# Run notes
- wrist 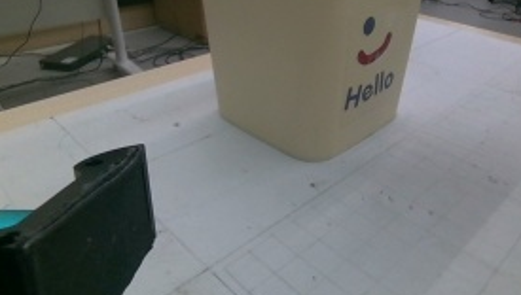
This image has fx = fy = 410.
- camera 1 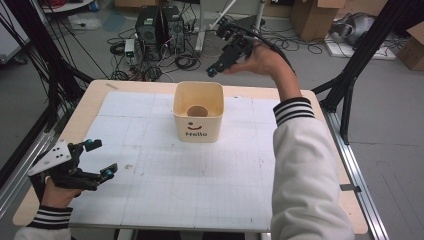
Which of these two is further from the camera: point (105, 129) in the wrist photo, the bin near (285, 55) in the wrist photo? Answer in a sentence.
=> Of point (105, 129) in the wrist photo and the bin near (285, 55) in the wrist photo, the camera is farther from point (105, 129) in the wrist photo.
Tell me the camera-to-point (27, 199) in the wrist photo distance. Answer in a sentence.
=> The depth of point (27, 199) in the wrist photo is 32.0 centimeters.
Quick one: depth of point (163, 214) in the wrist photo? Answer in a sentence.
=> The depth of point (163, 214) in the wrist photo is 30.3 centimeters.
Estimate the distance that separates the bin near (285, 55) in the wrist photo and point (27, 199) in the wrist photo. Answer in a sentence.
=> The bin near (285, 55) in the wrist photo and point (27, 199) in the wrist photo sit about 21.7 centimeters from each other.
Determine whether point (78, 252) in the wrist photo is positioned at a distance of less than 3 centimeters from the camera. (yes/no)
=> no
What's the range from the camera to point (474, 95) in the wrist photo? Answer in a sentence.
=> The distance from the camera to point (474, 95) in the wrist photo is 47.8 centimeters.
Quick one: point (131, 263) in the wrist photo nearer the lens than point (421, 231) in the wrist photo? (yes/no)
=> yes
